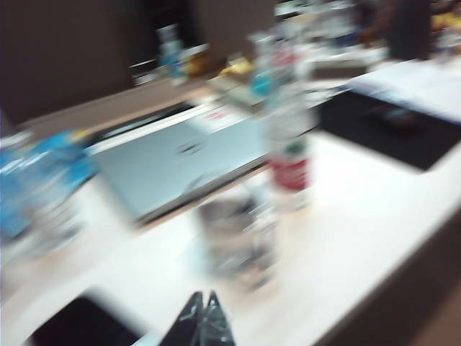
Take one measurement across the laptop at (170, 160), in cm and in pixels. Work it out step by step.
Physical size ≈ 30.7 cm
Endpoints: (110, 188), (259, 121)
Size in the image = √((259 − 110)² + (188 − 121)²) = 163 px
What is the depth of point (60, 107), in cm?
72.9
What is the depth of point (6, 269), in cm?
42.1
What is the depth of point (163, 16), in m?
0.777
